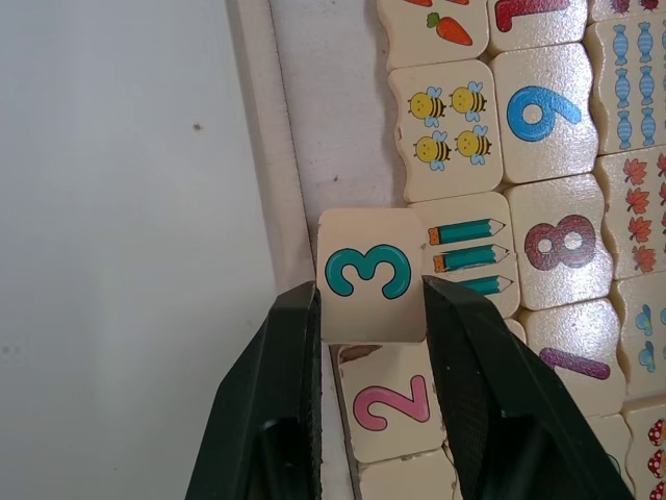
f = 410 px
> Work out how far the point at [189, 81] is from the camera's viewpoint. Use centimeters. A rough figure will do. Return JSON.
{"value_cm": 11}
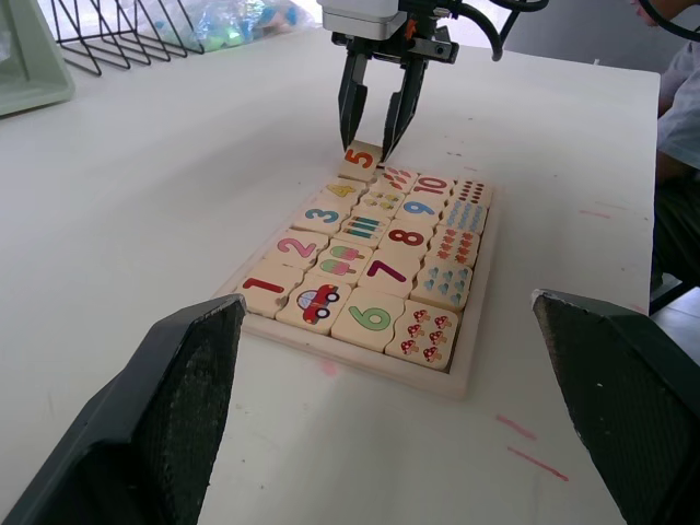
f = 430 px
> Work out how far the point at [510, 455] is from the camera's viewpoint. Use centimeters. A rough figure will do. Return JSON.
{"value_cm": 16}
